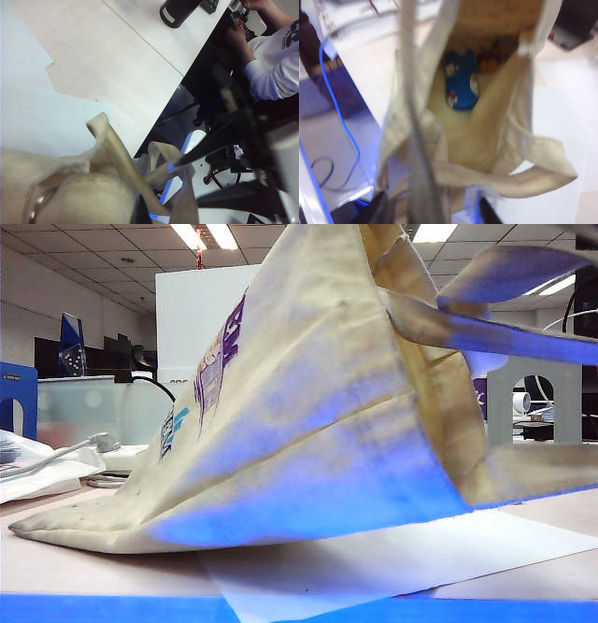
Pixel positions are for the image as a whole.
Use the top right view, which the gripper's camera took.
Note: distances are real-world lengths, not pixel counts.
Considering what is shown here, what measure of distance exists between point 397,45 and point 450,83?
19.5 cm

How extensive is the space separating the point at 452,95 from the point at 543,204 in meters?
0.23

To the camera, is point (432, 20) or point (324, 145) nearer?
point (432, 20)

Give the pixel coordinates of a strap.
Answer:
[415, 139]

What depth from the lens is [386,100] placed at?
418mm

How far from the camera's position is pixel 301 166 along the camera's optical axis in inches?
13.29

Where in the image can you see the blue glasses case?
(460, 86)

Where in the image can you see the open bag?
[504,126]

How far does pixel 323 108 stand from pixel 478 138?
1.22 m

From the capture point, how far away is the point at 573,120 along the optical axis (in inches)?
15.57

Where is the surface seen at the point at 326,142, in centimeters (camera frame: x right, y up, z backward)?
(-69.8, -17.5, -119.9)

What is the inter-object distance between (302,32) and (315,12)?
686mm

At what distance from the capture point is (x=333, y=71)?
100.2 cm

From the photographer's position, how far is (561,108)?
1.349 ft

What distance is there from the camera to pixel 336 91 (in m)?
1.10

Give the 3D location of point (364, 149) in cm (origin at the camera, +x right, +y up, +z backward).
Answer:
(-47.9, -21.3, -117.5)

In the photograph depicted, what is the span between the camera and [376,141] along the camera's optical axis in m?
1.21

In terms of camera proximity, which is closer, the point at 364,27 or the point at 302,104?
the point at 364,27

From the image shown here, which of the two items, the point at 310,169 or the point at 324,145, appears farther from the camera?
the point at 324,145

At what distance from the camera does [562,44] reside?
0.53 m
